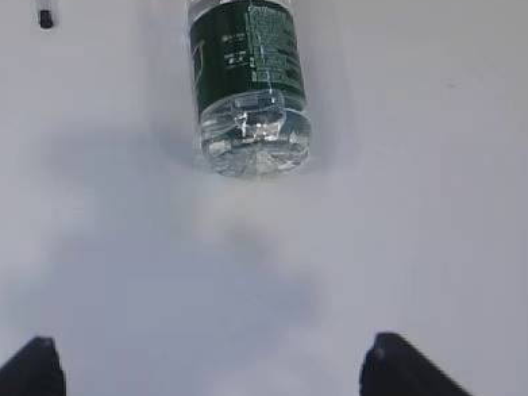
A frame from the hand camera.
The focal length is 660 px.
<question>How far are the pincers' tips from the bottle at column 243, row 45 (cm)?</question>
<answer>24.9</answer>
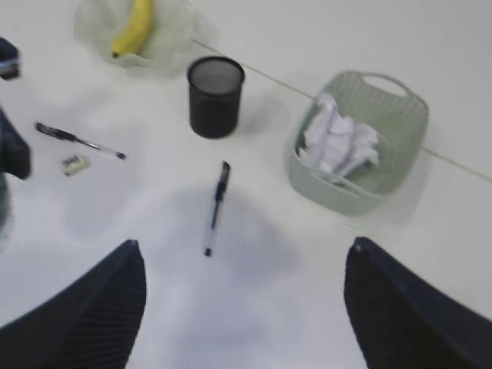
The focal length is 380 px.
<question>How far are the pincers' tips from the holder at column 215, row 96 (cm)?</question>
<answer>41.3</answer>
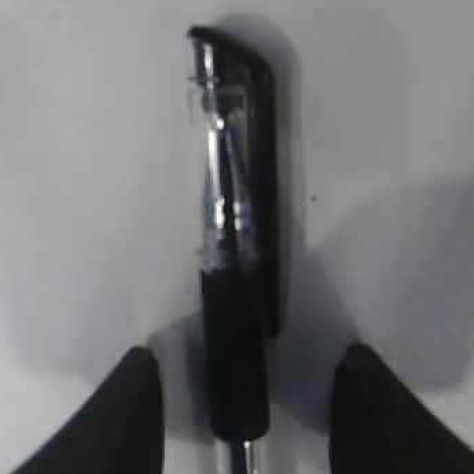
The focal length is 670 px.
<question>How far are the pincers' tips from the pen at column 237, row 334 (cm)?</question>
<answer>1.2</answer>
